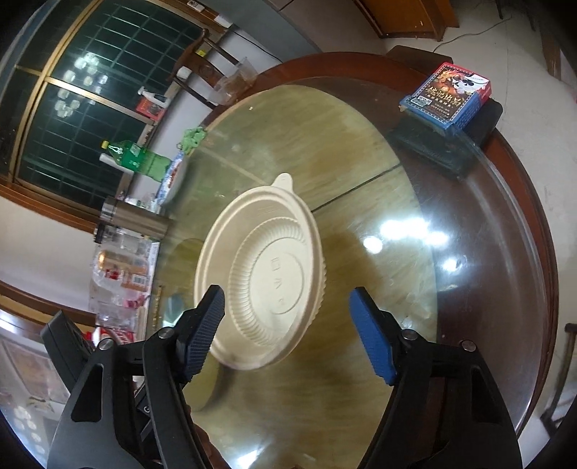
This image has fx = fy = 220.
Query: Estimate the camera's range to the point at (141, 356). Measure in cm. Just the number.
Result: 6.2
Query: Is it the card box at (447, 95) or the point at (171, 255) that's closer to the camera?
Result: card box at (447, 95)
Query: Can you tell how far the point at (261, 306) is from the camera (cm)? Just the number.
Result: 21.0
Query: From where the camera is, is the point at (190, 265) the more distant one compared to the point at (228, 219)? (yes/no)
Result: yes
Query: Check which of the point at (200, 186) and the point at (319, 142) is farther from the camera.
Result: point at (200, 186)
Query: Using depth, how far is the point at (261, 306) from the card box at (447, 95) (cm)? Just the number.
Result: 27.8
